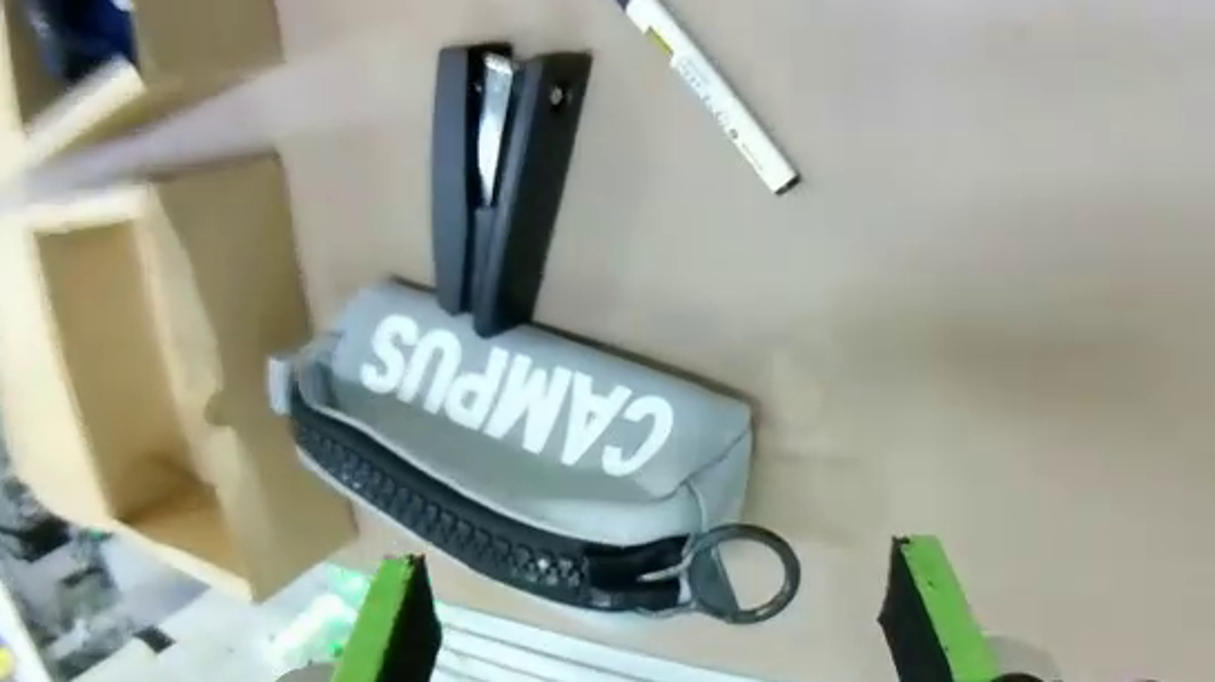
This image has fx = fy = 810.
Report x, y, z in cm for the black stapler, relative to the camera, with axes x right, y down, z forward. [-4.1, -9.6, 29.8]
